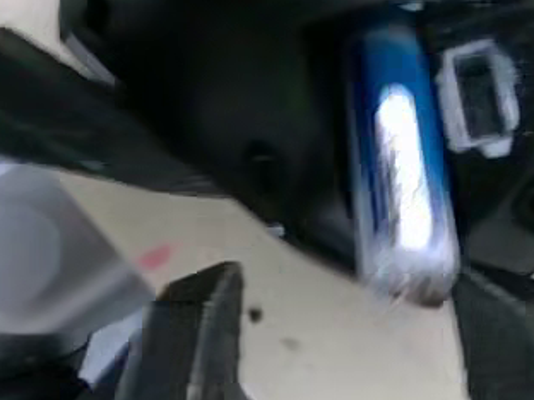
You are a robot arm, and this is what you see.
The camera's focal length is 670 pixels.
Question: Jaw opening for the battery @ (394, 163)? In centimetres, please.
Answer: 1.4 cm

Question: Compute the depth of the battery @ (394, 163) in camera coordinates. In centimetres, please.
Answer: 9.6 cm

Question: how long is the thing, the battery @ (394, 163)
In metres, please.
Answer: 0.043 m

